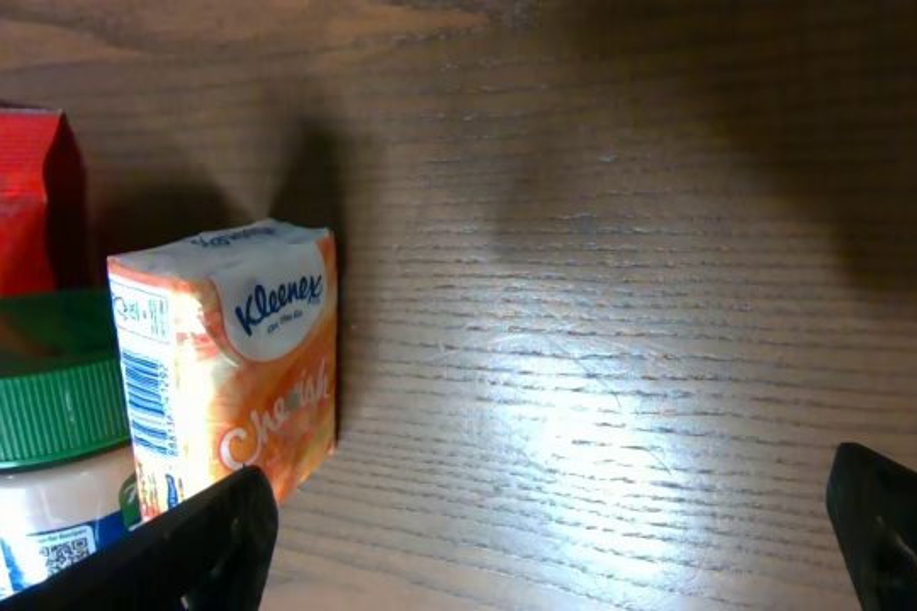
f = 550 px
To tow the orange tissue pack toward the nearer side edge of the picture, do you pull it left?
yes

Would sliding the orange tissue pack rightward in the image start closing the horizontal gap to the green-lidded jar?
no

